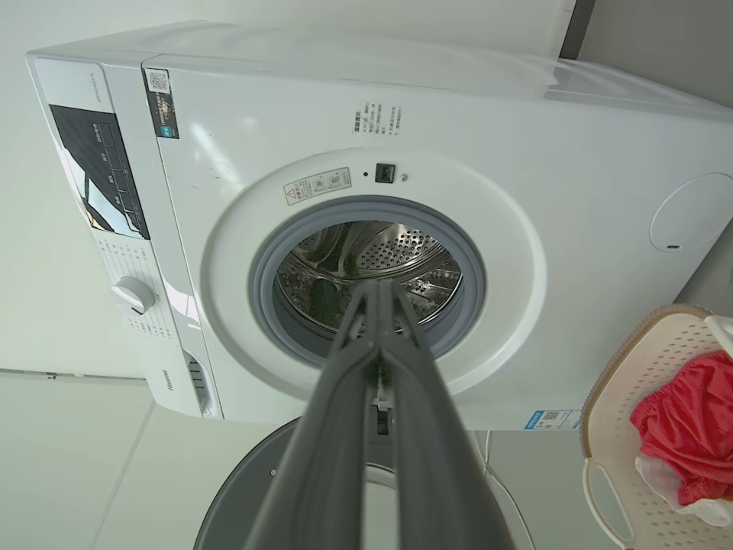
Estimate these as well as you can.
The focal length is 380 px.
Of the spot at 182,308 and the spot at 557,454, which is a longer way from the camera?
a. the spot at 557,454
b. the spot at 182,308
a
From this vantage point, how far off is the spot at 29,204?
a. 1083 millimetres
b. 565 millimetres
a
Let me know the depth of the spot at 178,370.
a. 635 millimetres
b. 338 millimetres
a
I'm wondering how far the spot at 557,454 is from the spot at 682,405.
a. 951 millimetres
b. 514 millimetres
b
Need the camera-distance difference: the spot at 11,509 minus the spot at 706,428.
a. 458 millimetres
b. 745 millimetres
b
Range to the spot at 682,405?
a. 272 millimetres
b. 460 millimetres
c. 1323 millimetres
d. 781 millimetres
b
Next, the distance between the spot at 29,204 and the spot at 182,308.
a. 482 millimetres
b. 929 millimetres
b
